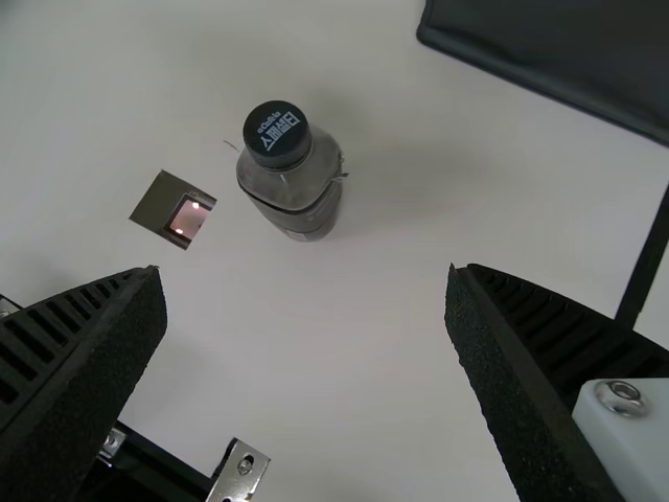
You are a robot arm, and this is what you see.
<question>Give the 3D distance separating the scanner @ (189, 217) and the point at (537, 390). (in m) Roughly is fine. Leave out the unit.</question>
<answer>0.39</answer>
<question>I'd like to know how much farther the scanner @ (189, 217) is than the bottle @ (297, 200) from where the camera is. (in m) Roughly is fine. Leave out the unit.</question>
<answer>0.13</answer>
<question>Checking: how far is the point at (323, 259) from my camera right now? (in m) Roughly is fine. Leave out the unit.</question>
<answer>0.39</answer>
<question>Please report the distance between the lens and the point at (5, 173). (in m) Roughly is fine. Leave out the unit.</question>
<answer>0.43</answer>
<question>Camera-to-point at (190, 431) range? (in m) Roughly is fine. Leave out the unit.</question>
<answer>0.36</answer>
<question>Give me the depth of the point at (452, 55). (in m) Roughly is fine. Leave out the unit.</question>
<answer>0.43</answer>
<question>Please estimate how far the point at (190, 431) lies from the point at (323, 259). (in m) Roughly is fine. Leave out the unit.</question>
<answer>0.19</answer>
